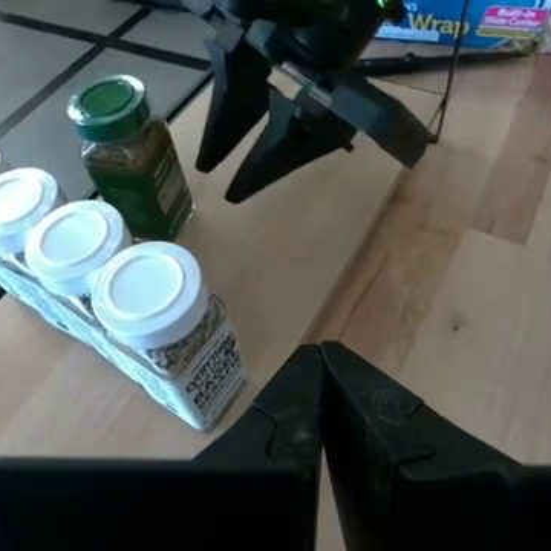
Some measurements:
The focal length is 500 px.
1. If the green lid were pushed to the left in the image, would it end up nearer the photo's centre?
no
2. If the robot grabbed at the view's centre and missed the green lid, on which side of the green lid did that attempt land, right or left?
right
